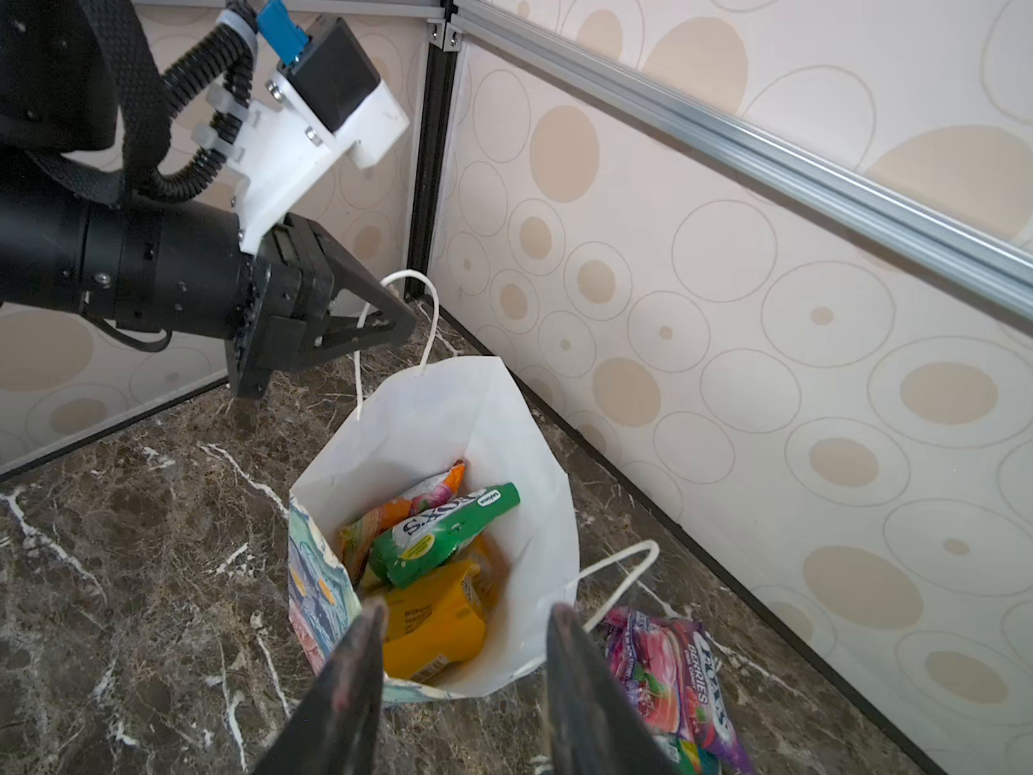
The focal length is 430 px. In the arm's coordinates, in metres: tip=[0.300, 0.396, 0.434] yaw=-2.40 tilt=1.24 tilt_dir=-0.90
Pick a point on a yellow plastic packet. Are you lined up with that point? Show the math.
Yellow plastic packet: pixel (434, 624)
Going straight down, the gripper lands: below the image
Gap right in the image ≈ 0.032 m
Gap up in the image ≈ 0.085 m
Image right, in the arm's axes = (cos(yaw), sin(yaw)) = (cos(-2.40), sin(-2.40)) = (-0.737, -0.675)
Image up, in the arm's axes = (-sin(yaw), cos(yaw)) = (0.675, -0.737)
Move = gap right × image right + gap up × image up = 0.032 × (-0.737, -0.675) + 0.085 × (0.675, -0.737) = (0.034, -0.084) m
Goal = tip + move = (0.300, 0.396) + (0.034, -0.084) = (0.334, 0.312) m
Distance to move = √(0.034² + (-0.084)²) = 0.091 m
Lined up (within 0.02 m)? 0.091 ≥ 0.02, so no
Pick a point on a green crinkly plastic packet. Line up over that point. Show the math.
Green crinkly plastic packet: pixel (442, 530)
Going straight down, the gripper lands: below the image
Gap right in the image ≈ 0.032 m
Gap up in the image ≈ 0.143 m
Image right, in the arm's axes = (cos(yaw), sin(yaw)) = (cos(-2.40), sin(-2.40)) = (-0.737, -0.675)
Image up, in the arm's axes = (-sin(yaw), cos(yaw)) = (0.675, -0.737)
Move = gap right × image right + gap up × image up = 0.032 × (-0.737, -0.675) + 0.143 × (0.675, -0.737) = (0.073, -0.127) m
Goal = tip + move = (0.300, 0.396) + (0.073, -0.127) = (0.373, 0.269) m
Distance to move = √(0.073² + (-0.127)²) = 0.146 m
Lined up to begin with (within 0.02 m)? 0.146 ≥ 0.02, so no
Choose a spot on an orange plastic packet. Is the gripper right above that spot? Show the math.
Orange plastic packet: pixel (401, 511)
Going straight down, the gripper lands: below the image
Gap right in the image ≈ -0.002 m
Gap up in the image ≈ 0.180 m
Image right, in the arm's axes = (cos(yaw), sin(yaw)) = (cos(-2.40), sin(-2.40)) = (-0.737, -0.675)
Image up, in the arm's axes = (-sin(yaw), cos(yaw)) = (0.675, -0.737)
Move = gap right × image right + gap up × image up = -0.002 × (-0.737, -0.675) + 0.180 × (0.675, -0.737) = (0.123, -0.131) m
Goal = tip + move = (0.300, 0.396) + (0.123, -0.131) = (0.423, 0.265) m
Distance to move = √(0.123² + (-0.131)²) = 0.180 m
Lined up (within 0.02 m)? 0.180 ≥ 0.02, so no
